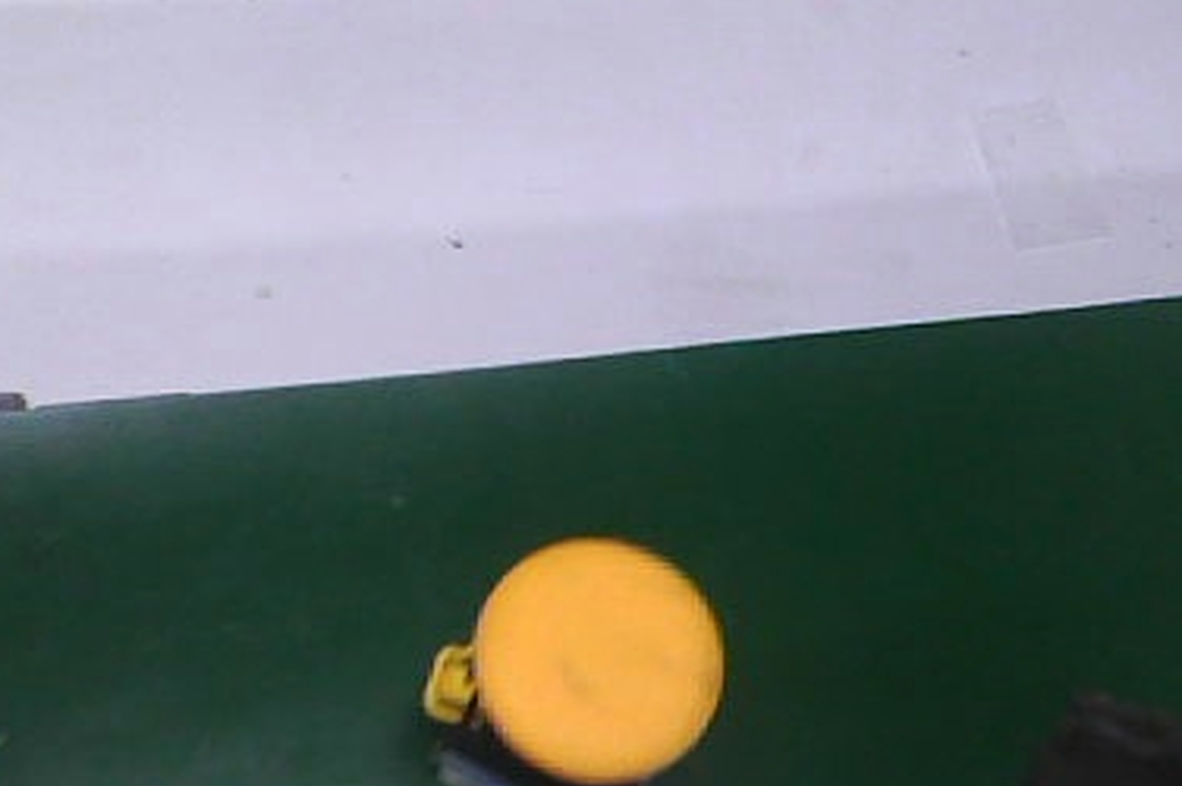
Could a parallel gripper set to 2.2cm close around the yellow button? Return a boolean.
false
